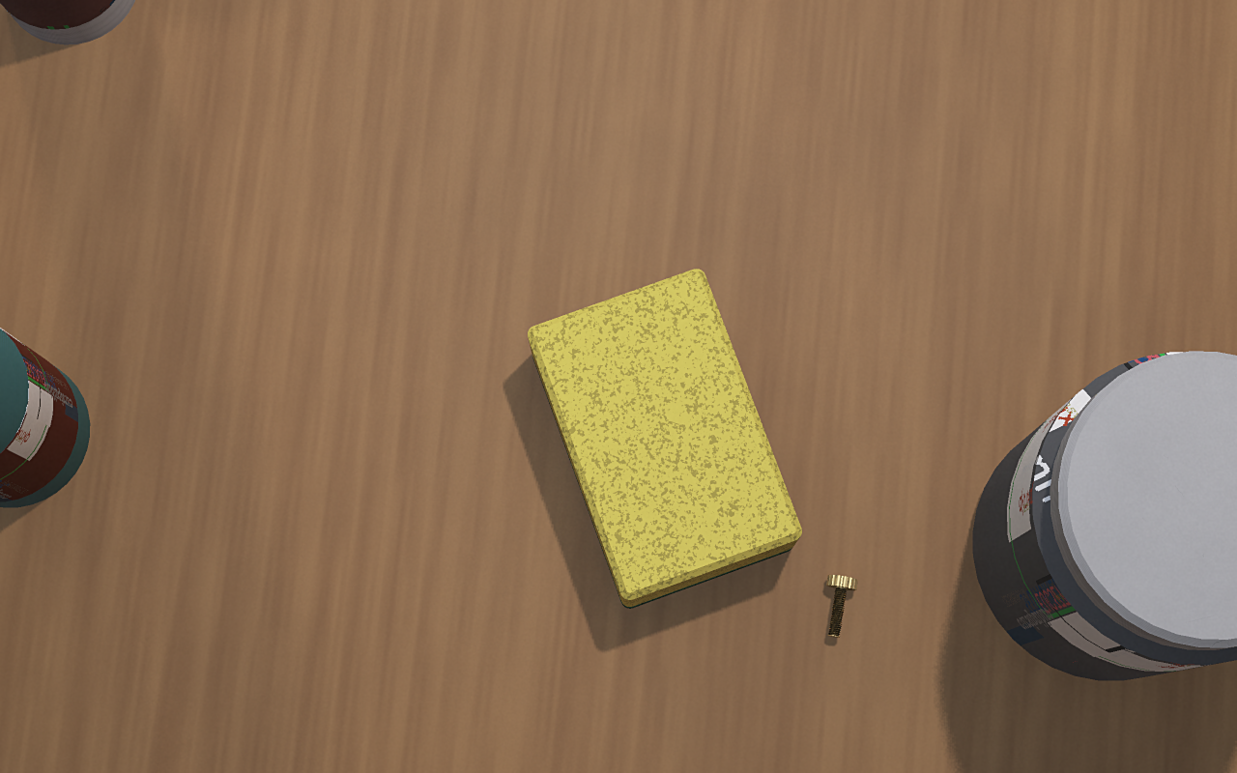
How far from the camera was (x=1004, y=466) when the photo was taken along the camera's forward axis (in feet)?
2.102

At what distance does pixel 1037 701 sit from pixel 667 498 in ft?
0.446

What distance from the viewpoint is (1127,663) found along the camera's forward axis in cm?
58.4

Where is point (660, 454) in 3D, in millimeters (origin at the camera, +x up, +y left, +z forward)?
(-21, -13, 639)

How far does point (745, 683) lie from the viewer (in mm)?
663

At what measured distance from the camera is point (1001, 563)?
0.618 m

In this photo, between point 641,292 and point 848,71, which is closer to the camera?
point 641,292

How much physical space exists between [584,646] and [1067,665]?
14.9cm

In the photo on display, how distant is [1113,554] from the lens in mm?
542

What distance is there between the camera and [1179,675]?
662 millimetres

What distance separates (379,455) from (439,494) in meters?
0.023

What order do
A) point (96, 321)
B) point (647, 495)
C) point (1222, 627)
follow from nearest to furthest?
point (1222, 627)
point (647, 495)
point (96, 321)

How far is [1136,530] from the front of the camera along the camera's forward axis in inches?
21.38

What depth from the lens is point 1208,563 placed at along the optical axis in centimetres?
54.1

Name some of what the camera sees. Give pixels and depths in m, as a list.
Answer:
- sponge [664,438]: 0.640 m

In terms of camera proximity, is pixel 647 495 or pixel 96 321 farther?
pixel 96 321

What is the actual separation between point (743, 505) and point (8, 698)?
24.0cm

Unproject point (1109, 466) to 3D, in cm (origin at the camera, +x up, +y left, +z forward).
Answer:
(-2.1, -12.7, 54.6)
